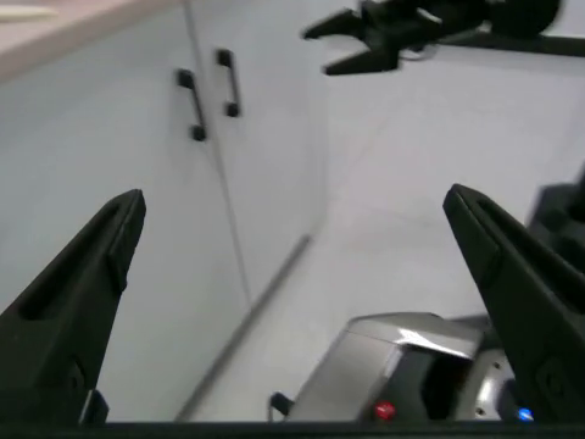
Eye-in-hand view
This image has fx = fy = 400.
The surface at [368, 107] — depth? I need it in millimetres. 1747
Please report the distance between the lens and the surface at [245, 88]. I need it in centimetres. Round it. 67
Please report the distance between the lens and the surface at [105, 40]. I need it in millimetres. 409
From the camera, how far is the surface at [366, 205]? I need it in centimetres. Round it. 130
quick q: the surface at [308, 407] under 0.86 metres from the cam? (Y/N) Y.
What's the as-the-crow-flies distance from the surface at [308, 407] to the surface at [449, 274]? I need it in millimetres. 666
